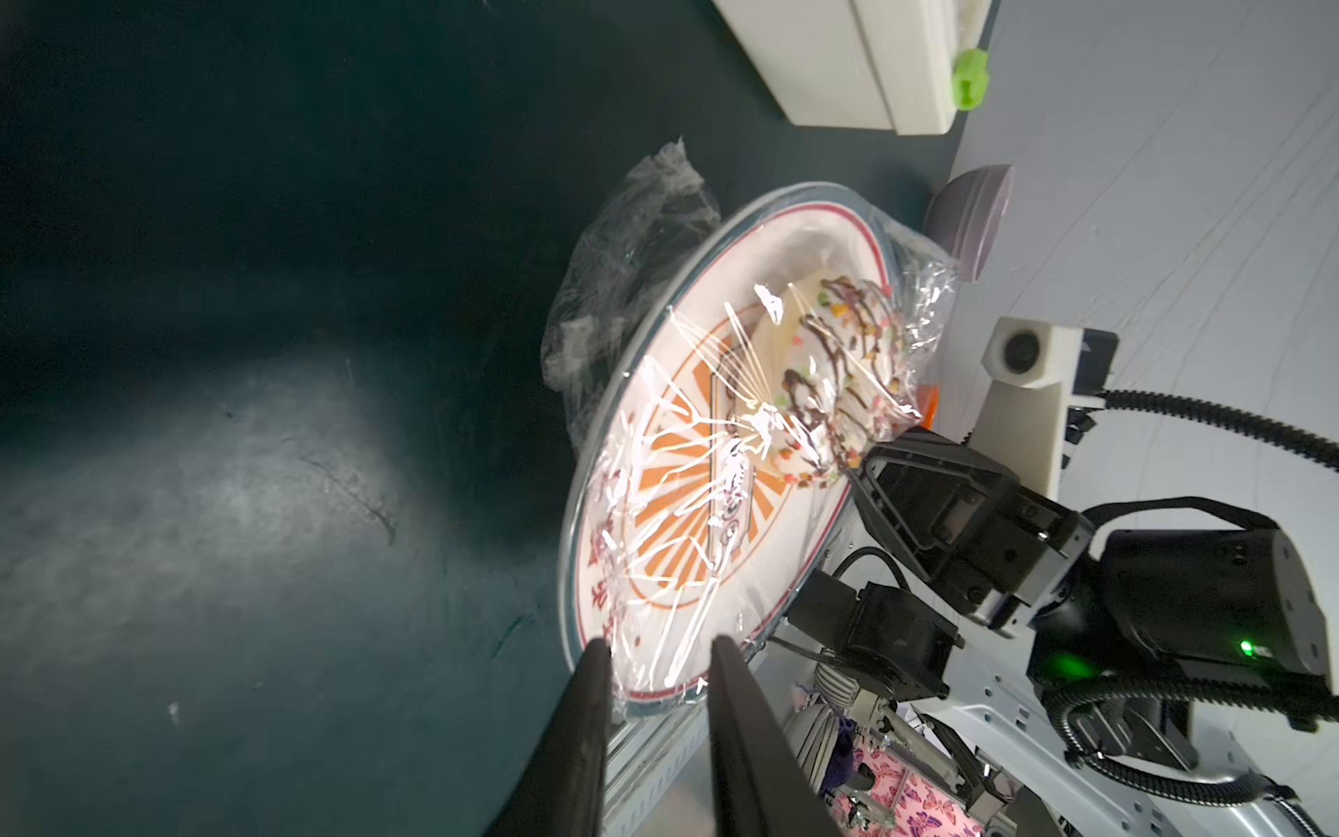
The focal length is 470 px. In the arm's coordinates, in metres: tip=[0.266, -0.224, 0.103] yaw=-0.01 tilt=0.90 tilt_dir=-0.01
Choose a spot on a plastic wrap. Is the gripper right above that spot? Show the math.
Plastic wrap: at (783, 341)
Going straight down, the gripper lands at: (581, 608)
Offset right in the image ≈ 0.079 m
Offset up in the image ≈ 0.041 m
Image right, in the arm's axes = (cos(yaw), sin(yaw)) = (cos(-0.01), sin(-0.01)) = (1.000, -0.010)
Image up, in the arm's axes = (-sin(yaw), cos(yaw)) = (0.010, 1.000)
Move = offset right × image right + offset up × image up = 0.079 × (1.000, -0.010) + 0.041 × (0.010, 1.000) = (0.079, 0.040) m
New position = tip + move = (0.266, -0.224) + (0.079, 0.040) = (0.345, -0.184) m
Distance to move = √(0.079² + 0.040²) = 0.089 m
Lined up (within 0.02 m)? 0.089 ≥ 0.02, so no
